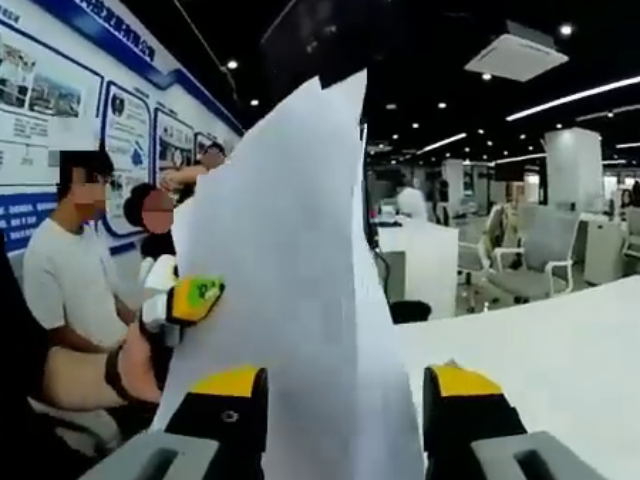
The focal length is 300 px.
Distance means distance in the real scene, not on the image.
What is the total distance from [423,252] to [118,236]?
2109mm

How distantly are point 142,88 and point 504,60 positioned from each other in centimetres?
349.7

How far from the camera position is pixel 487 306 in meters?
2.200

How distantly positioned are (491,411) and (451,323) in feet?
1.588

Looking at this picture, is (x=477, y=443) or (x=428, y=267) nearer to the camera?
(x=477, y=443)

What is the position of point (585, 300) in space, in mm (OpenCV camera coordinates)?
(599, 144, 471)

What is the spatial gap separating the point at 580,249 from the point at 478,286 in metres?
1.724

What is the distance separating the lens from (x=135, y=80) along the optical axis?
1789mm

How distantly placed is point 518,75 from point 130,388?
403.3 centimetres

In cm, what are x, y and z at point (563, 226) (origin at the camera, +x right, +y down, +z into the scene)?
(180.7, -9.4, 168.2)

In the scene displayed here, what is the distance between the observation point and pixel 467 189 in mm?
4573

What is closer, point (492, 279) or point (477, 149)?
point (492, 279)

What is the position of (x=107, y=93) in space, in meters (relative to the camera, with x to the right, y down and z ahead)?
(-1.471, -0.975, 1.463)

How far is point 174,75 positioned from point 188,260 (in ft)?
10.142

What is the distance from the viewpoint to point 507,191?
439.3cm

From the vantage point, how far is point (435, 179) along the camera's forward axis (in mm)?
4808

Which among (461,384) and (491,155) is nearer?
(461,384)

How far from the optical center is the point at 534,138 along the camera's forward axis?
13.978 feet

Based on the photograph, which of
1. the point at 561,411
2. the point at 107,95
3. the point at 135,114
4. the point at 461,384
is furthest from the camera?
the point at 135,114

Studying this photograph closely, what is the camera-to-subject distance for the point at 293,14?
69.6 cm

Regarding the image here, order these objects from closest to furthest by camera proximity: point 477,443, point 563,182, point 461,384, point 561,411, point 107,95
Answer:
point 477,443 → point 461,384 → point 561,411 → point 107,95 → point 563,182

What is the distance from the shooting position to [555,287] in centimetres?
151.9

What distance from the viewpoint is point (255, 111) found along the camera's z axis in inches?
188.96
